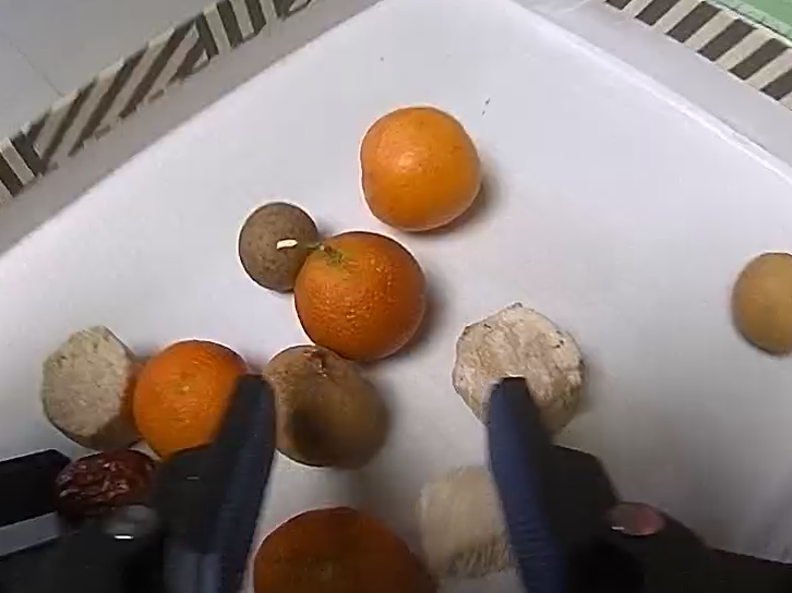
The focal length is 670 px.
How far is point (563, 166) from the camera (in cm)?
19.5
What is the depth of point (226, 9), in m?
0.214
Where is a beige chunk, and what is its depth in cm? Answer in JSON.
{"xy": [507, 345], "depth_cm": 14.7}
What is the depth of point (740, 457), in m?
0.135
